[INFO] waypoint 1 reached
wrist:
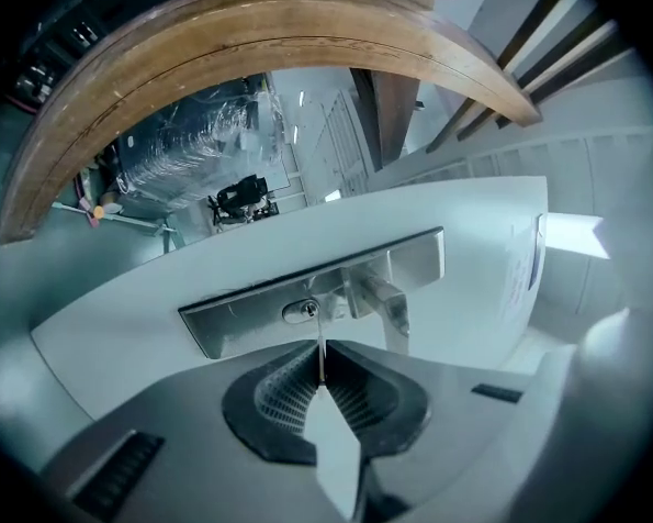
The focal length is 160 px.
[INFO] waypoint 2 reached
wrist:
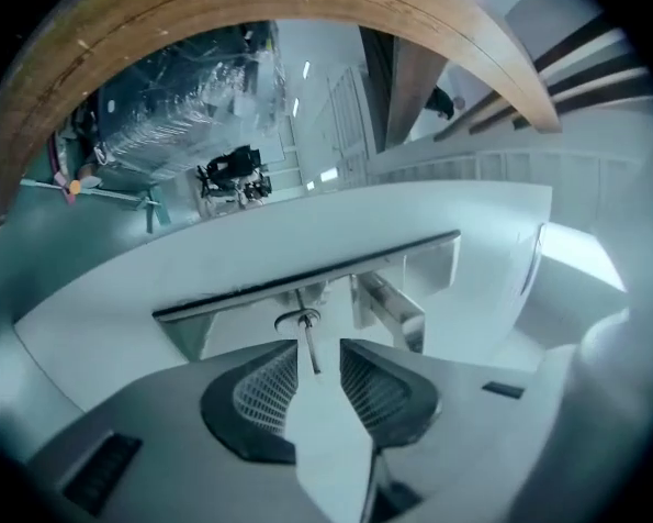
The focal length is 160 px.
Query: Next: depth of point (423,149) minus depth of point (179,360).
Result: 117.8 centimetres
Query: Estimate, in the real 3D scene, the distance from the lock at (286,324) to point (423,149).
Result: 189.1 centimetres
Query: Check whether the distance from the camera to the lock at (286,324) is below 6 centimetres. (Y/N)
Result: N
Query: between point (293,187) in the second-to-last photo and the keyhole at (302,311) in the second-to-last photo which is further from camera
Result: point (293,187) in the second-to-last photo
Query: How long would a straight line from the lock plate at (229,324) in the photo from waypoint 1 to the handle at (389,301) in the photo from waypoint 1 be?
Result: 16.6 centimetres
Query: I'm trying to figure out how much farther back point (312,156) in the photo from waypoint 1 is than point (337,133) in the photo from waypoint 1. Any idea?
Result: 120.2 centimetres
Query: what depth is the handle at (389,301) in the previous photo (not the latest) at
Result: 14.0 centimetres
